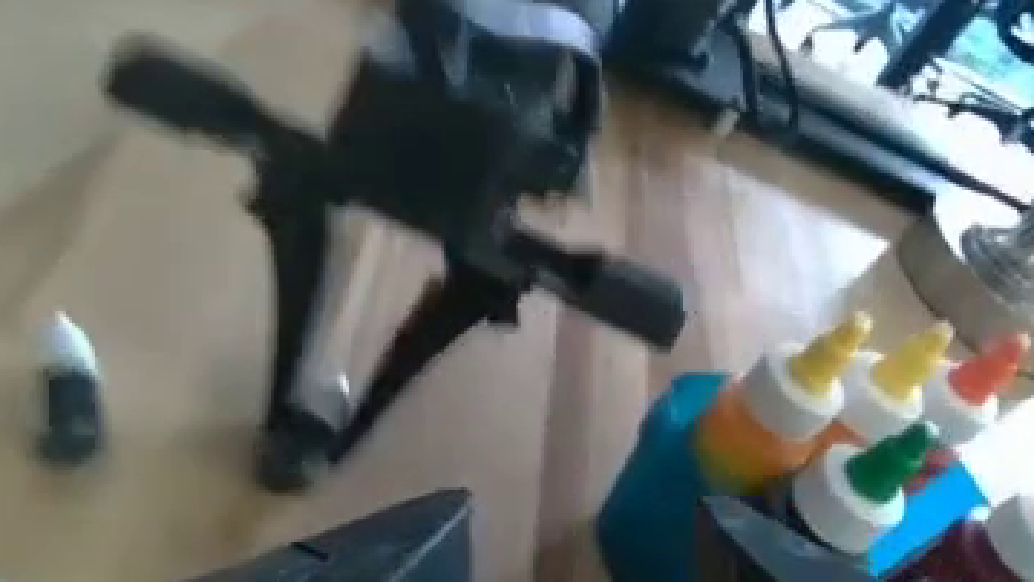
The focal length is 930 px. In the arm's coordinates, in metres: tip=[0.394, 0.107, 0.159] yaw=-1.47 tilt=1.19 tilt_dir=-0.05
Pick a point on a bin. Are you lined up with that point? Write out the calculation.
Bin: pixel (675, 569)
Where the gripper would land if lowered straight down: below the picture
Offset right in the picture ≈ 0.095 m
Offset up in the picture ≈ 0.101 m
Picture right, in the arm's axes = (cos(yaw), sin(yaw)) = (cos(-1.47), sin(-1.47)) = (0.101, -0.995)
Picture up, in the arm's axes = (-sin(yaw), cos(yaw)) = (0.995, 0.101)
Move = offset right × picture right + offset up × picture up = 0.095 × (0.101, -0.995) + 0.101 × (0.995, 0.101) = (0.110, -0.084) m
Goal = tip + move = (0.394, 0.107) + (0.110, -0.084) = (0.504, 0.023) m
Distance to move = √(0.110² + (-0.084)²) = 0.138 m
Lined up (within 0.02 m)? 0.138 ≥ 0.02, so no
